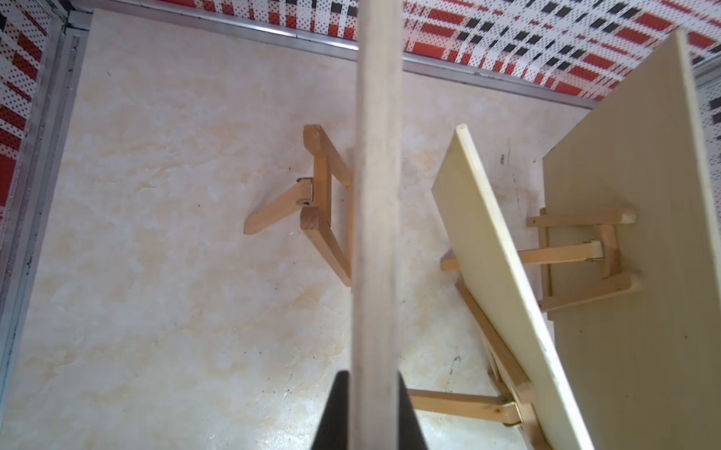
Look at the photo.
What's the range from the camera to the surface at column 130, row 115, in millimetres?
The camera is 451 millimetres from the surface at column 130, row 115.

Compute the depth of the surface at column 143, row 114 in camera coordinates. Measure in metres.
0.455 metres, roughly.

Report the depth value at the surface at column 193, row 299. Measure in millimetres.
I'd estimate 429 millimetres.

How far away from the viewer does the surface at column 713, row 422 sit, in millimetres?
238 millimetres, roughly.

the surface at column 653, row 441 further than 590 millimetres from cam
no

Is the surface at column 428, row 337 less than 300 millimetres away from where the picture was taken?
no

